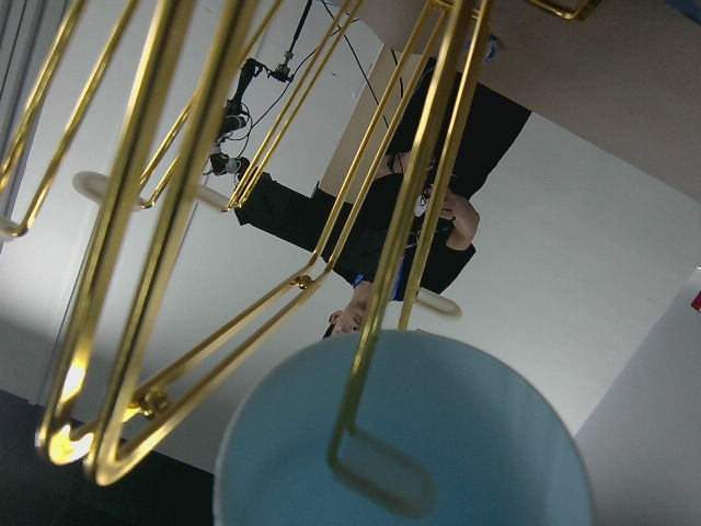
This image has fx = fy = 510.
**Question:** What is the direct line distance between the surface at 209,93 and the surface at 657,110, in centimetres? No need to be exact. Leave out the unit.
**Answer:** 34

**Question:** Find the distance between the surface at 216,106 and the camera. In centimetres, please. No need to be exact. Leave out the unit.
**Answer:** 8

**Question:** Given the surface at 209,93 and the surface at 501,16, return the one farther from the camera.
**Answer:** surface at 501,16

